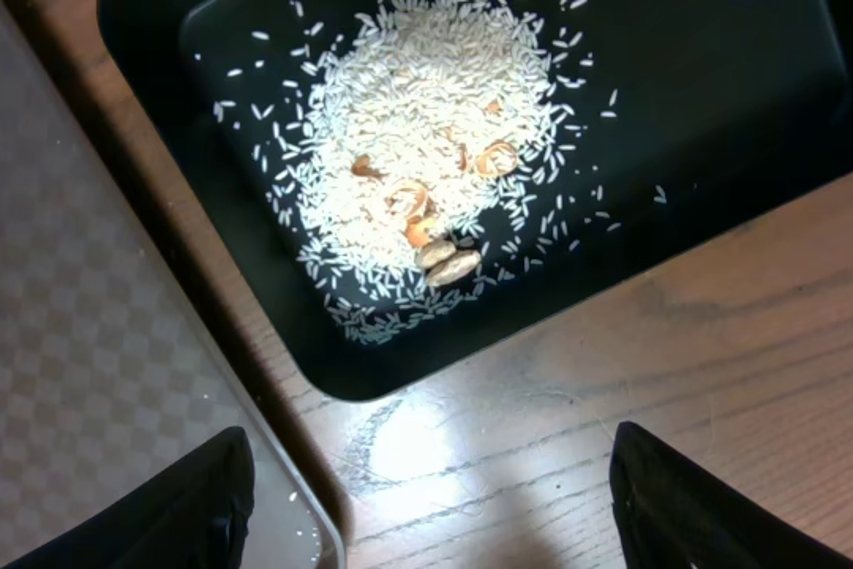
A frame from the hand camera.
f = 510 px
### Check: the black tray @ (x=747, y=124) lies to the left of the end effector? Yes or no?
No.

### How far does the camera sit from the black tray? (Unit: centimeters) No need to be exact.
Around 22 cm.

### how far is the black tray off the gripper line vertically in the hand cam
(Unit: centimeters) No need to be exact.
Up 4 cm.

